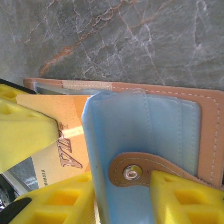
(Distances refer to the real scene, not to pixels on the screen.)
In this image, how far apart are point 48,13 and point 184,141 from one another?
0.121 metres

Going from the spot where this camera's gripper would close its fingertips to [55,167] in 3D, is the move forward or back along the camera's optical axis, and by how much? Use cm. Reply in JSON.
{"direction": "forward", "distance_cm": 3.4}

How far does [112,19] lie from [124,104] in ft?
0.145

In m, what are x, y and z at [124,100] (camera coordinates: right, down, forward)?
(0.006, -0.005, 0.083)

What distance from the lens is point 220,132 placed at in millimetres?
67

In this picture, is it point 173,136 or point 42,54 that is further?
point 42,54

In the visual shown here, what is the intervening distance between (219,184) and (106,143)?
0.168 ft

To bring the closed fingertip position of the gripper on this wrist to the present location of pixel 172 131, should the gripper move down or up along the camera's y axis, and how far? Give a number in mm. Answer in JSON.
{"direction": "up", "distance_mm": 26}

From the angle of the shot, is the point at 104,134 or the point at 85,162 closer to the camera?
the point at 104,134

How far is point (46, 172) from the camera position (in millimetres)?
132

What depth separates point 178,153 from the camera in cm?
8.0

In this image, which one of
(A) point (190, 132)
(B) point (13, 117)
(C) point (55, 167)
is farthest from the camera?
(C) point (55, 167)

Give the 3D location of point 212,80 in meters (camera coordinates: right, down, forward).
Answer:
(0.038, -0.012, 0.066)

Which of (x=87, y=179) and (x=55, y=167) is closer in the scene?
(x=87, y=179)

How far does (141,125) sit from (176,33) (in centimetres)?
4.2

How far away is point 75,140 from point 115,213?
0.047 meters

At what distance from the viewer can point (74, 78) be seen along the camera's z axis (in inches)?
5.00

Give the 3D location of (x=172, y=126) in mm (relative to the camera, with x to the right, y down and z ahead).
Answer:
(26, 6, 78)

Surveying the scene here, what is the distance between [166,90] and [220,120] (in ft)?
0.082

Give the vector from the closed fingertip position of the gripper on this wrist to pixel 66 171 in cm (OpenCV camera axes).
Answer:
(-3.8, 0.5, 3.1)

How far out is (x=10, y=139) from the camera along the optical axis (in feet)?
0.346

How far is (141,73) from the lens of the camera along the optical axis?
0.288ft

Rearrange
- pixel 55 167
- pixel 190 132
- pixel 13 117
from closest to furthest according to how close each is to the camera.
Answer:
pixel 190 132 → pixel 13 117 → pixel 55 167

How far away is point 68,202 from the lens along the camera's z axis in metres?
0.074

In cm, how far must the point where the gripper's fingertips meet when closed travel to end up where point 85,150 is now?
3.3

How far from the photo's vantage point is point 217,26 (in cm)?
6.0

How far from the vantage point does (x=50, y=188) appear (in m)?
0.073
